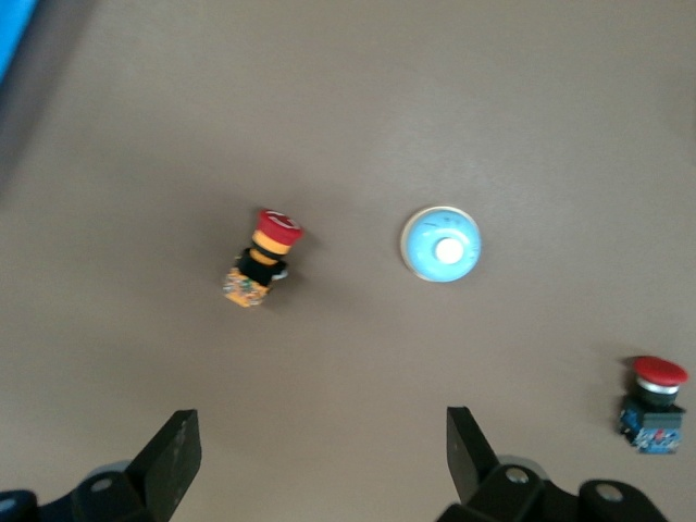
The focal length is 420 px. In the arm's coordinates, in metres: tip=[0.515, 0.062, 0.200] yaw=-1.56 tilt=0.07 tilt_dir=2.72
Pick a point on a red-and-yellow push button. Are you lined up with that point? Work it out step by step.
Red-and-yellow push button: pixel (262, 259)
Where the gripper would land: (342, 289)
Gap right in the image: about -0.063 m
Gap up in the image: about 0.032 m
Image right, in the arm's axes = (cos(yaw), sin(yaw)) = (cos(-1.56), sin(-1.56)) = (0.011, -1.000)
Image up, in the arm's axes = (-sin(yaw), cos(yaw)) = (1.000, 0.011)
Move = gap right * image right + gap up * image up = -0.063 * (0.011, -1.000) + 0.032 * (1.000, 0.011) = (0.031, 0.063) m
Target = tip + move = (0.515, 0.062) + (0.031, 0.063) = (0.546, 0.125) m
Length of the move = sqrt(0.031^2 + 0.063^2) = 0.070 m
Lined up (within 0.02 m)? 0.070 >= 0.02, so no
